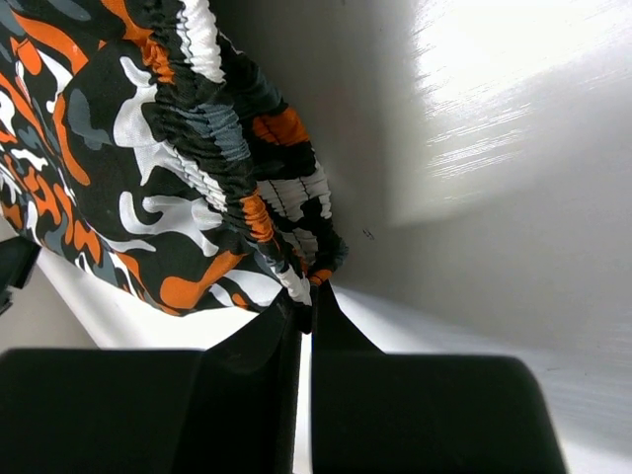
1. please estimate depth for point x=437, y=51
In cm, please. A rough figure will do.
Roughly 8 cm.
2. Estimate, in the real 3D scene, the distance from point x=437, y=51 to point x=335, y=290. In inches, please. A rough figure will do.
They're about 4 in apart.
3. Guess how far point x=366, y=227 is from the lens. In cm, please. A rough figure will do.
That's 12 cm.
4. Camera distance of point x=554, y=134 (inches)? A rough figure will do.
3 in.
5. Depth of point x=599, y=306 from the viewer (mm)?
Approximately 86 mm.
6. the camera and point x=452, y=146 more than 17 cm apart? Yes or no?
No
